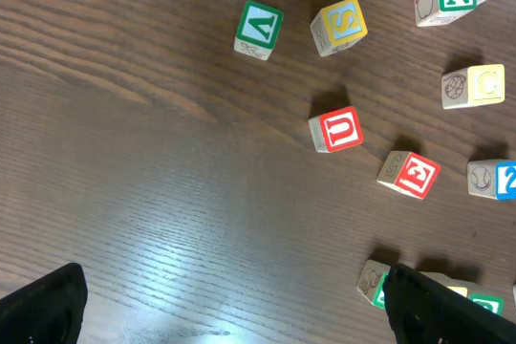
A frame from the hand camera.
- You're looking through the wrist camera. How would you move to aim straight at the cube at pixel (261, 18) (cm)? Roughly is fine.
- Right 2cm; up 7cm.
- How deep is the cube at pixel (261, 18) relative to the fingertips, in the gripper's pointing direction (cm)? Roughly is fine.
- 19cm.
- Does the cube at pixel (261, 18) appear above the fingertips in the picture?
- Yes.
